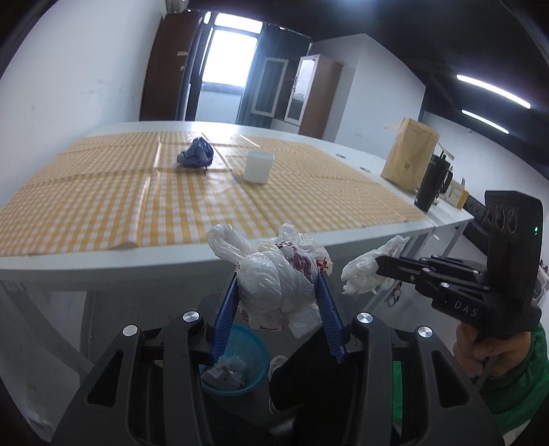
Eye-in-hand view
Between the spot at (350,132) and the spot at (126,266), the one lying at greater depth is the spot at (350,132).
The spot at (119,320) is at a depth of 69.8 cm.
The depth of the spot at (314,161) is 77.5 cm.
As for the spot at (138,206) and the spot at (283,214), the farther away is the spot at (283,214).
